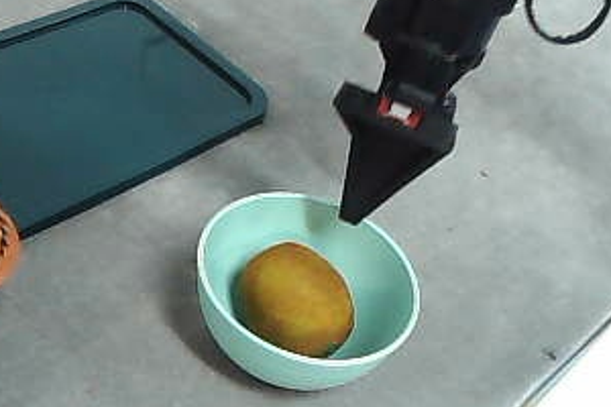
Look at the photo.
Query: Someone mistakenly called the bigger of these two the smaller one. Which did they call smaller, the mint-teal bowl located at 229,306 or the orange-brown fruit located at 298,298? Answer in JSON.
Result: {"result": "the mint-teal bowl"}
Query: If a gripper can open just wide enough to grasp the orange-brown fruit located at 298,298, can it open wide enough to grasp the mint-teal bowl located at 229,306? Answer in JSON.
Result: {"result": "no"}
